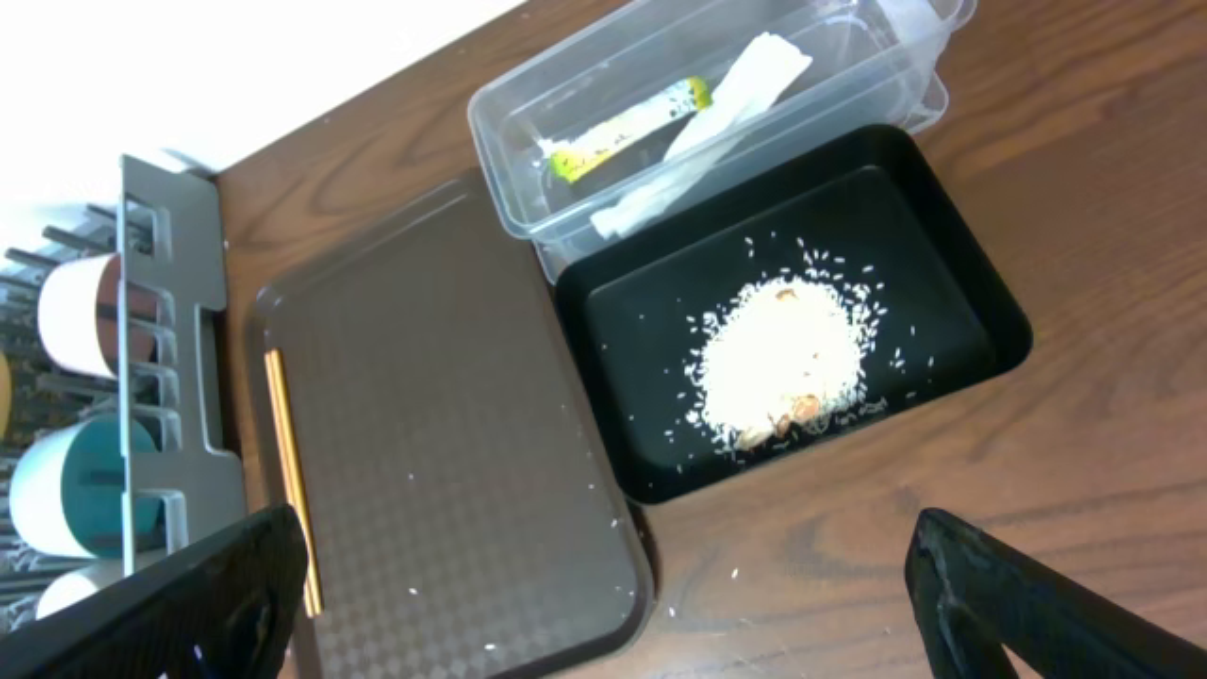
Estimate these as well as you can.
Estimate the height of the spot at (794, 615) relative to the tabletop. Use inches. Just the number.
0
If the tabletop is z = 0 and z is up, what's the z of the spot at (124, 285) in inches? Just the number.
4
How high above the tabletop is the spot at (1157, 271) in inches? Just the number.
0
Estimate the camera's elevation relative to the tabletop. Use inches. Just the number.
17
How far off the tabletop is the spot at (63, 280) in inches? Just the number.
5
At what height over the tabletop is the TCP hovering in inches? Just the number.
14
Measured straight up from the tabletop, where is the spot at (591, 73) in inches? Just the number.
2
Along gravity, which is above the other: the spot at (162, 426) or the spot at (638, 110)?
spot at (162, 426)
